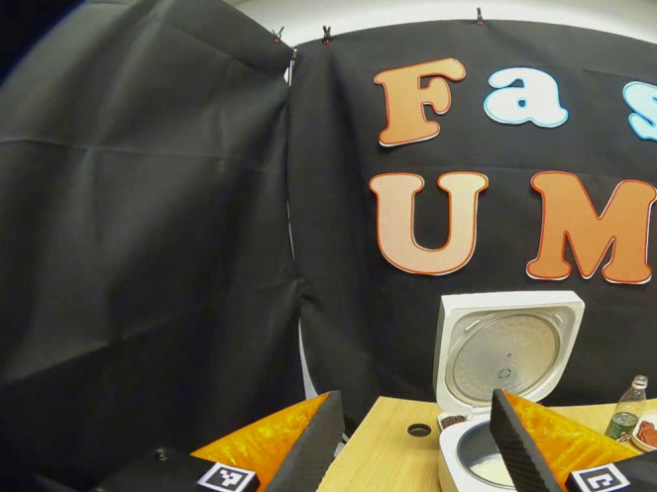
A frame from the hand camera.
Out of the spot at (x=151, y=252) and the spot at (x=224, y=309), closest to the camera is the spot at (x=151, y=252).
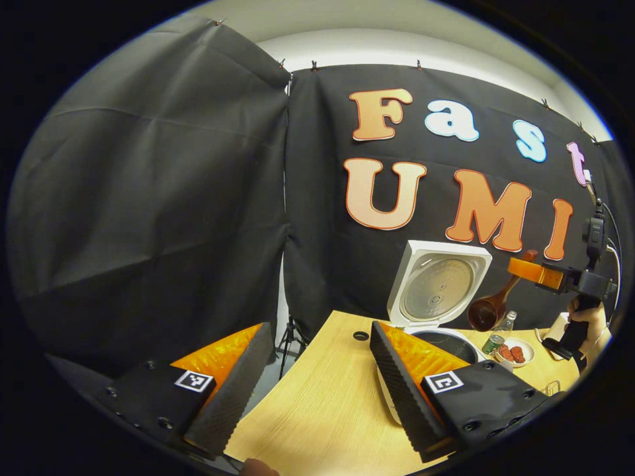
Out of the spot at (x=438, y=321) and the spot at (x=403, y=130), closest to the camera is the spot at (x=438, y=321).
